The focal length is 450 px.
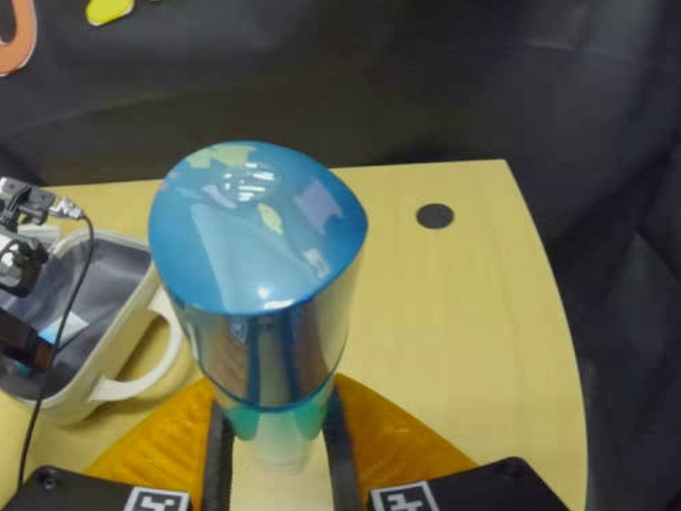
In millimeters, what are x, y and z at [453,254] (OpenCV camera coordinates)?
(144, 0, 555)

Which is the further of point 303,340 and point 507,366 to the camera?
point 507,366

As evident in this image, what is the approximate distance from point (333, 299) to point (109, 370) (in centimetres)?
44.2

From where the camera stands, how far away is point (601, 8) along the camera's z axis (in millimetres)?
489

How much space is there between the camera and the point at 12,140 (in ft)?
2.326

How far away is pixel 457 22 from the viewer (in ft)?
1.776

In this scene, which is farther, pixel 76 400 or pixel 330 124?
pixel 330 124

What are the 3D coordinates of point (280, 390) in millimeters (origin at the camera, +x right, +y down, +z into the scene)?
(-10, 29, 79)

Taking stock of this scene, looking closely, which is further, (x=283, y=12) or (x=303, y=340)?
(x=283, y=12)

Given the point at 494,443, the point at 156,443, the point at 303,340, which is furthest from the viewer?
the point at 494,443

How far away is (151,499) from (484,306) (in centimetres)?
46.2

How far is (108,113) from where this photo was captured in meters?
0.695

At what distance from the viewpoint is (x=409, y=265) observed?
0.554 metres

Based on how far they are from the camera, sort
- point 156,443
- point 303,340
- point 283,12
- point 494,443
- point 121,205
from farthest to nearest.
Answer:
1. point 121,205
2. point 283,12
3. point 494,443
4. point 156,443
5. point 303,340

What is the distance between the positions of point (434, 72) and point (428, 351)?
1.456 feet

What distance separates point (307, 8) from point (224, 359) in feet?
2.052

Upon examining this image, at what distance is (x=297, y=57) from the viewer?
59.9 cm

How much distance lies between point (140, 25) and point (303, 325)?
73.2 centimetres

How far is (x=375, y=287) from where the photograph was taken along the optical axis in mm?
536

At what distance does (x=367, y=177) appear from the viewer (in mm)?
710

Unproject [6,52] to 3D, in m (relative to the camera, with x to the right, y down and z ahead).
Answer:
(-0.626, -0.440, 0.590)

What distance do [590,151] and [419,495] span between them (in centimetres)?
77.2

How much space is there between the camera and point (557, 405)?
0.377 m
